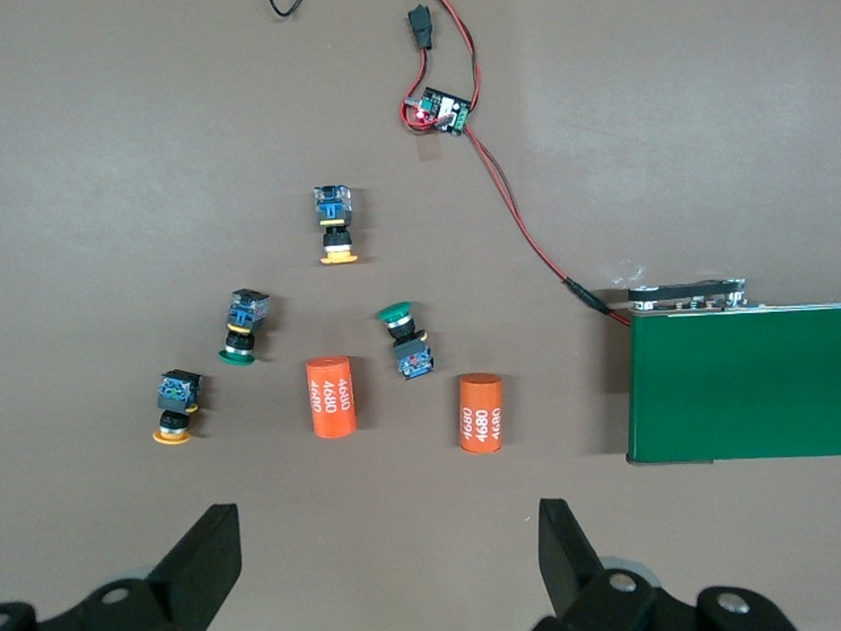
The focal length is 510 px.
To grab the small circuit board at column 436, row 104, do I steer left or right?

Right.

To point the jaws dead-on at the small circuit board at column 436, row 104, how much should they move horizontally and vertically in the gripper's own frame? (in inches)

Right: 0.9 in; up: 9.8 in.

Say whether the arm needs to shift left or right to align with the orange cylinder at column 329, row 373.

Left.

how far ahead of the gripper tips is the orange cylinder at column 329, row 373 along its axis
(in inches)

Around 14.6 in.

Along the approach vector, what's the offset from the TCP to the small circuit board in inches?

Around 14.6 in.

